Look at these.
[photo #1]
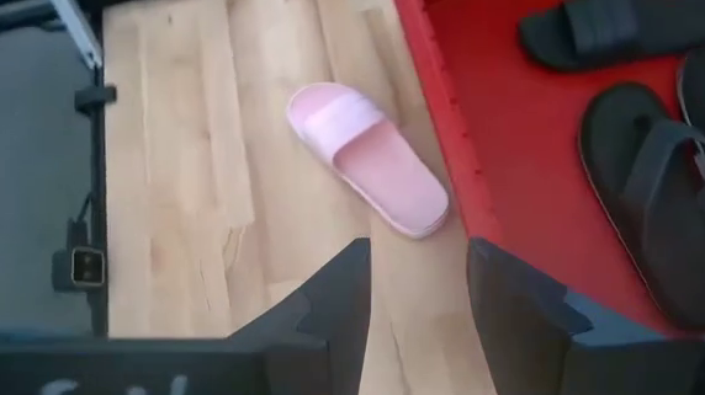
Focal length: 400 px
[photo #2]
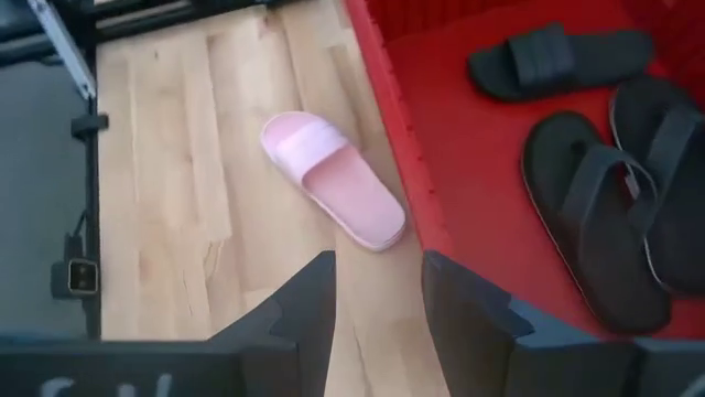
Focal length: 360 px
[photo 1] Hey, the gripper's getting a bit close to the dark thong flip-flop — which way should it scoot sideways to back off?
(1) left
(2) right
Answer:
(1) left
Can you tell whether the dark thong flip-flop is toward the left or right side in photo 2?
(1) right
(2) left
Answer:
(1) right
